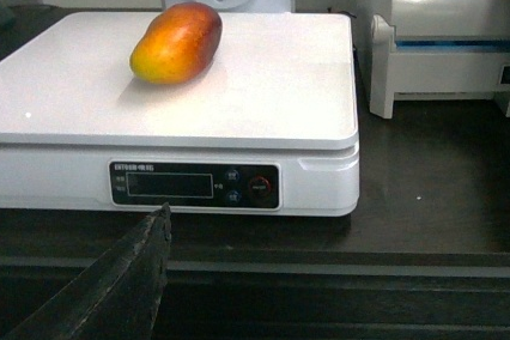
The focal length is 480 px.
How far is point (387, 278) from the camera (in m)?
0.398
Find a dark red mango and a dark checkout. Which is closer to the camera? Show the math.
Dark red mango: at (177, 43), depth ≈ 40.7 cm
Dark checkout: at (465, 175), depth ≈ 46.6 cm
Comparison: 40.7 < 46.6
Closer: dark red mango
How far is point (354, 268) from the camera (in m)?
0.387
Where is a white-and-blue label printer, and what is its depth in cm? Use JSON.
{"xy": [447, 18], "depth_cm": 49.3}
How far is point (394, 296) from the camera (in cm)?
40.6
